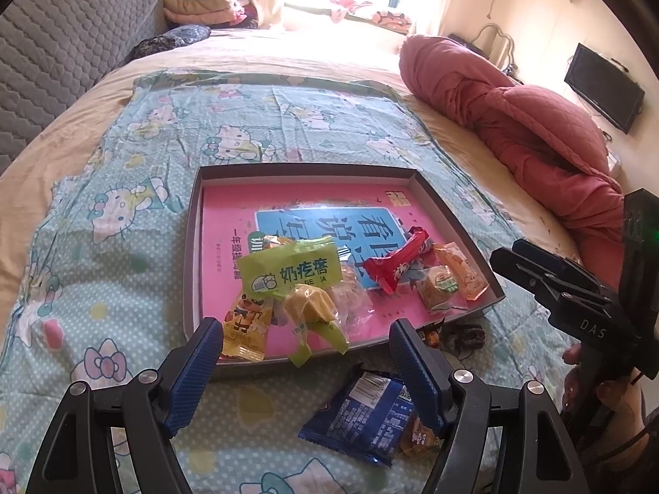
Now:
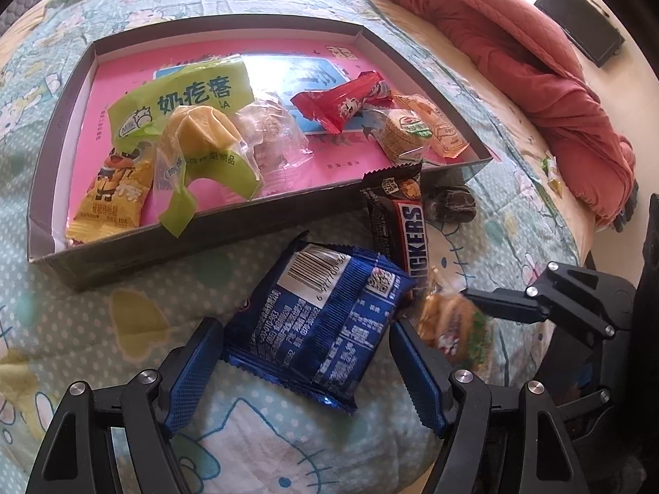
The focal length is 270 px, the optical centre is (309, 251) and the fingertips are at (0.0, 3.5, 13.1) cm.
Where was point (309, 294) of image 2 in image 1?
[366, 401]
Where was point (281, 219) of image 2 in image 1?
[351, 354]
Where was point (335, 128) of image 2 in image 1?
[391, 289]
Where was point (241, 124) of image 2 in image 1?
[334, 296]
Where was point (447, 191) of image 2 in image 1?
[464, 329]
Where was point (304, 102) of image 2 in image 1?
[371, 267]
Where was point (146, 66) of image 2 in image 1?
[247, 202]
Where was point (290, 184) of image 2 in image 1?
[359, 332]
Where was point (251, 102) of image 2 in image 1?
[341, 279]
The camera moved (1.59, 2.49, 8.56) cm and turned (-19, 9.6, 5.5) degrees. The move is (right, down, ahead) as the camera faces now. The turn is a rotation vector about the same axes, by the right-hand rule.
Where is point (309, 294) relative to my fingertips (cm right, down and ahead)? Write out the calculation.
Match in image 1: (366, 401)
Lens distortion: too large to triangulate
Estimated depth: about 10.8 cm
Right of the camera = (x - centre x) * depth / focal length = (309 - 309) * 10.8 / 270 = 0.0 cm
Down from the camera = (y - centre y) * depth / focal length = (294 - 251) * 10.8 / 270 = 1.7 cm
Offset = (right, down, depth) - fingertips = (0.0, 1.7, 10.8) - (0.0, 3.5, 13.1) = (0.0, -1.8, -2.3) cm
If I closed now, would that point be between the fingertips? no
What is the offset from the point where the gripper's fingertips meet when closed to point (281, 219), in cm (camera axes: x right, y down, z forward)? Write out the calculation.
Match in image 1: (351, 354)
Lens distortion: too large to triangulate
Estimated depth: about 12.3 cm
Right of the camera = (x - centre x) * depth / focal length = (281 - 309) * 12.3 / 270 = -1.3 cm
Down from the camera = (y - centre y) * depth / focal length = (219 - 251) * 12.3 / 270 = -1.5 cm
Offset = (right, down, depth) - fingertips = (-1.3, -1.5, 12.3) - (0.0, 3.5, 13.1) = (-1.3, -5.0, -0.8) cm
If I closed now, would that point be between the fingertips? no
